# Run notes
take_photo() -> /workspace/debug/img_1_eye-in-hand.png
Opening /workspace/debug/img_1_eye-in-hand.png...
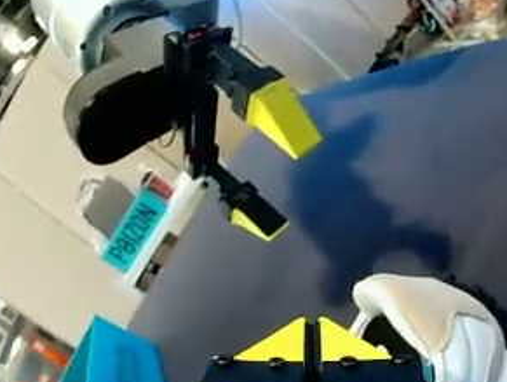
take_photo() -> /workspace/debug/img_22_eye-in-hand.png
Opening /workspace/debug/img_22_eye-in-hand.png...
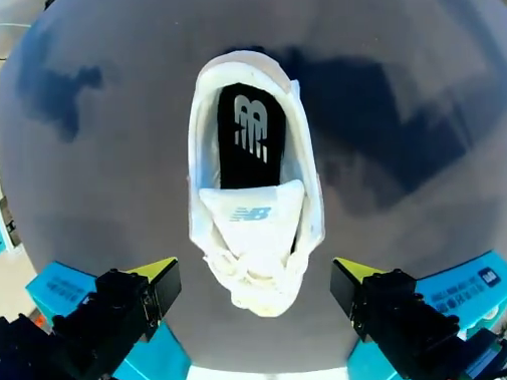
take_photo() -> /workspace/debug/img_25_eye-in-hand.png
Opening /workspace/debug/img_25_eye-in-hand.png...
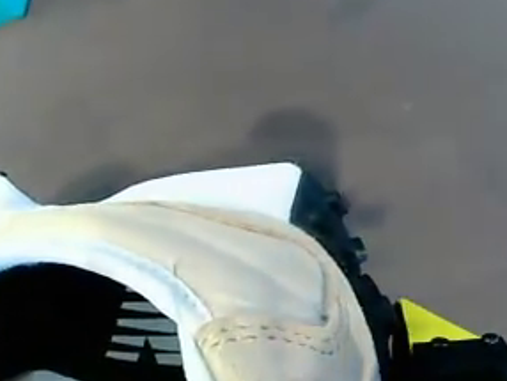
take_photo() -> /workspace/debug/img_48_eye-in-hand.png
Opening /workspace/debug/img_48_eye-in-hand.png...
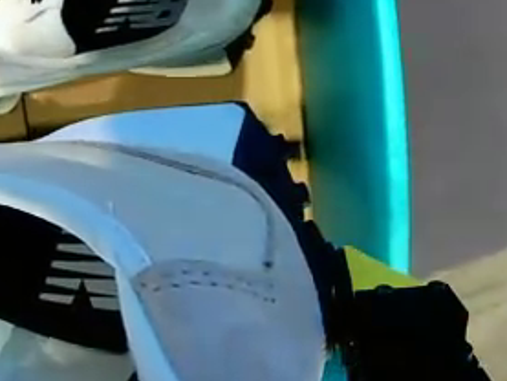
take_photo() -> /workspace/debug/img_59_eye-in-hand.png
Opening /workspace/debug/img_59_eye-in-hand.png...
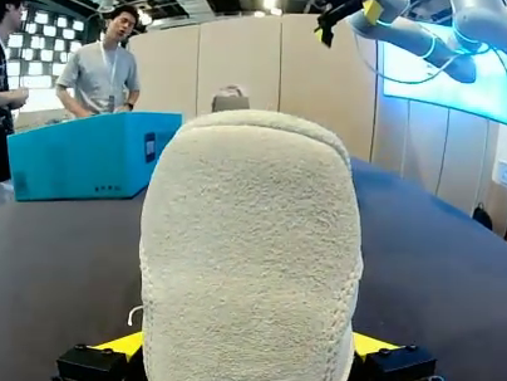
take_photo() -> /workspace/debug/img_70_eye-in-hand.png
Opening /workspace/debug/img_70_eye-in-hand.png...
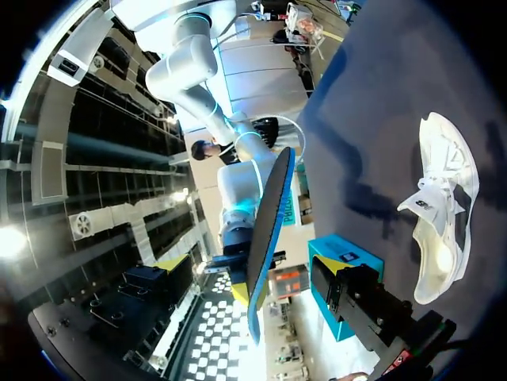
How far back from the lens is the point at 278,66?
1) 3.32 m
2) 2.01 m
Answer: 2
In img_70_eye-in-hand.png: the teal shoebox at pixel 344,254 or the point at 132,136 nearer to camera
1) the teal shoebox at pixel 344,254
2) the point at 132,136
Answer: 1
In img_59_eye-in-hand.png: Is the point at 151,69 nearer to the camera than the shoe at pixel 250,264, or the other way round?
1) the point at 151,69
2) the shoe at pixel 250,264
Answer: 2
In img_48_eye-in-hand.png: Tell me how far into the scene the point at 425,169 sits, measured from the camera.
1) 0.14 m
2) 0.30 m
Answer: 2
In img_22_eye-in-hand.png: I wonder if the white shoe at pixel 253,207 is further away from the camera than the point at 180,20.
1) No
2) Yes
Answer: 1
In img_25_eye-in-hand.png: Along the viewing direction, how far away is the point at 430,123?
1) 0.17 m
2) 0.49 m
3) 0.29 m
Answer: 3
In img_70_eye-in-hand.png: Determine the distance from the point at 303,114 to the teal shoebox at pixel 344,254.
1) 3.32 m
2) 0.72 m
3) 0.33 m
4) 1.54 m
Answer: 2
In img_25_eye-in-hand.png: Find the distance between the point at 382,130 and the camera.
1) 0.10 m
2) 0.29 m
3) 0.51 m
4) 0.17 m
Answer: 2
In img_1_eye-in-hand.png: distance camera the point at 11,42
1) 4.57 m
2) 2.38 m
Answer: 1
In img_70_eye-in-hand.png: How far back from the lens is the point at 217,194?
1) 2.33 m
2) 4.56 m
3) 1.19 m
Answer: 1
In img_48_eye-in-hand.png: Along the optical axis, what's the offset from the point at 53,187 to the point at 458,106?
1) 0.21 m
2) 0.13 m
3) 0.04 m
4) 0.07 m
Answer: 1
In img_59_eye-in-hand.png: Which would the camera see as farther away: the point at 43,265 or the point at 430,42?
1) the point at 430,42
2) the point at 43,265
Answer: 1
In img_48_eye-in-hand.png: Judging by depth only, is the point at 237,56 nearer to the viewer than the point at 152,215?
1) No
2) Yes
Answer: 1
